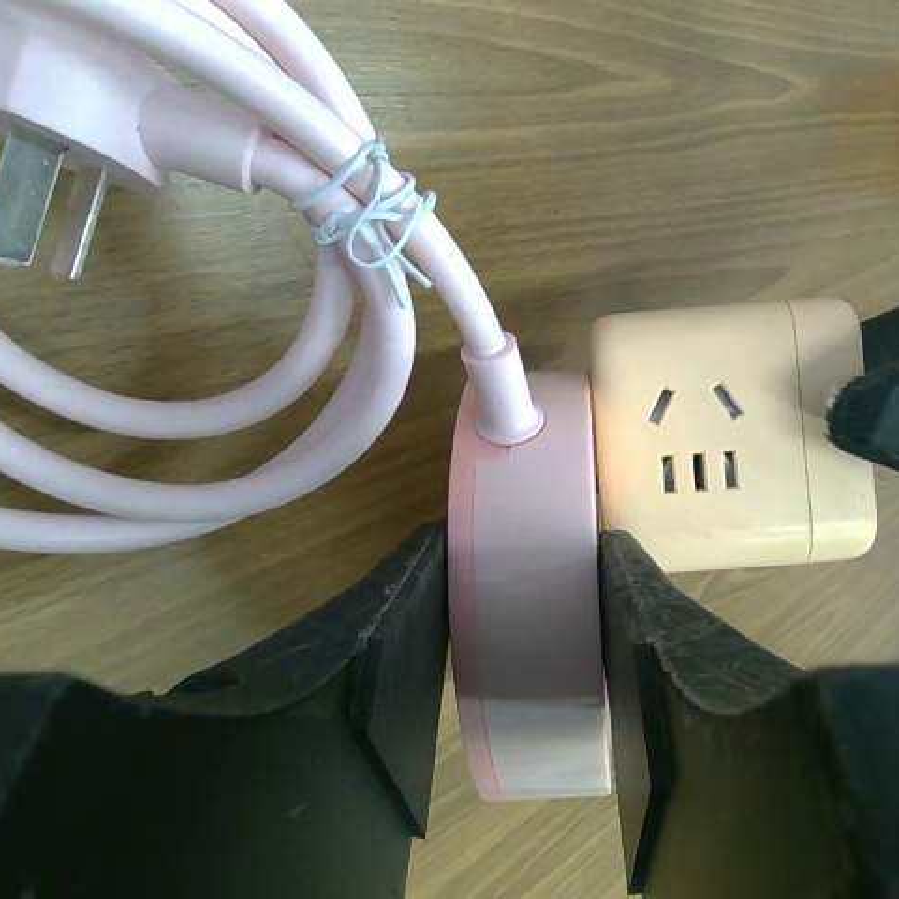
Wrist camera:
Q: To centre the beige plug in the frame, would a right or left pan of the camera help?
a: right
b: left
A: a
Q: After rotating the photo 90 degrees clockwise, is the pink round socket higher or lower than the beige plug?
a: lower
b: higher
A: b
